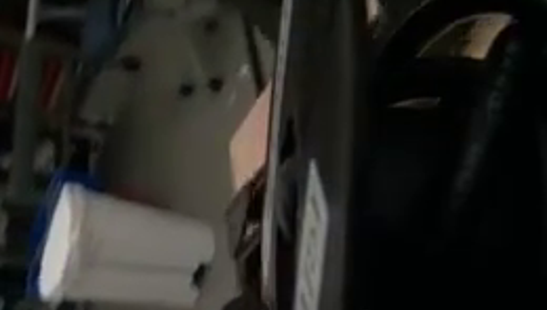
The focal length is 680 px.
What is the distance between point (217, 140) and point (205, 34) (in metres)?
0.64

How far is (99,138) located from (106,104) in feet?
0.78

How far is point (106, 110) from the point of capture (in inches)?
181.56

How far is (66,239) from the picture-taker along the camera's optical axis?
8.028 feet

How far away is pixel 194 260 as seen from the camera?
8.972 feet

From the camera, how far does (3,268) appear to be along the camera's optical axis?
12.104 ft

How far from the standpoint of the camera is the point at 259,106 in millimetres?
782

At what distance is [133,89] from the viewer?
13.798 feet

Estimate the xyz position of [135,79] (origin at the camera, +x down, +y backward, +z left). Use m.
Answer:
(-0.459, -4.199, 0.854)

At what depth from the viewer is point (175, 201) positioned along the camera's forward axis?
10.420 feet

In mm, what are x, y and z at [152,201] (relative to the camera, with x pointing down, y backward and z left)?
(241, -3451, 624)

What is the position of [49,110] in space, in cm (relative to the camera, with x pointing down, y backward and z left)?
(-27.5, -424.5, 141.8)

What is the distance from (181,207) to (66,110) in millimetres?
1613

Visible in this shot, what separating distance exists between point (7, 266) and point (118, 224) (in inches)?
58.42

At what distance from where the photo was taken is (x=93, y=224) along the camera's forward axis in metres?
2.49

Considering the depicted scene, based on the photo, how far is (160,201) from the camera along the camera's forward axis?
11.007ft
